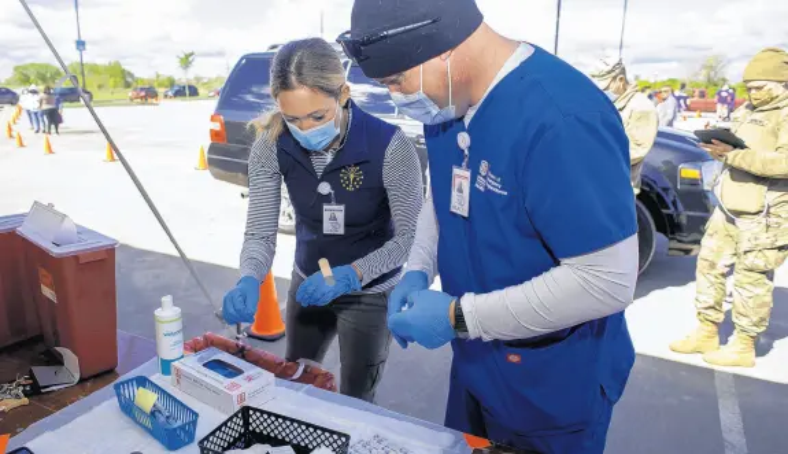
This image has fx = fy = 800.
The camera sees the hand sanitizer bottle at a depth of 5.4 ft.
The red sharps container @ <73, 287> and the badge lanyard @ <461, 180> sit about 2.9 ft from each other.
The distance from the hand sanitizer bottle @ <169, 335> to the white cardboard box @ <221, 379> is 0.5 ft.
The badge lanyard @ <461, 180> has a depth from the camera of 4.9 ft.
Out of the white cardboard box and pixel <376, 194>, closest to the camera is the white cardboard box.
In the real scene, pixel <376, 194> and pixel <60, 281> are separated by 2.5 ft, point to point.
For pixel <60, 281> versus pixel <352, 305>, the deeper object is pixel <352, 305>.
